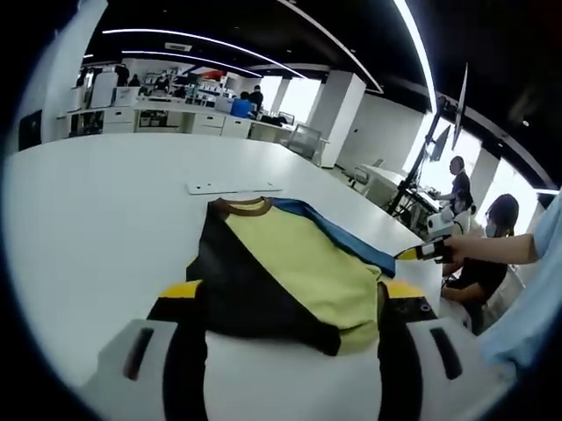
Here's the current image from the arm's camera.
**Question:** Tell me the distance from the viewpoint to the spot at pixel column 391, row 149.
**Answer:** 165.5 in

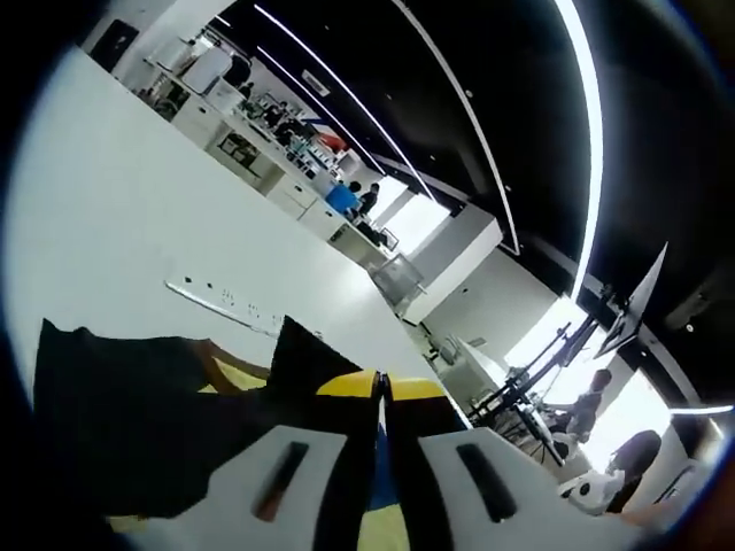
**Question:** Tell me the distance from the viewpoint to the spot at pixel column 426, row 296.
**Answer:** 169.6 in

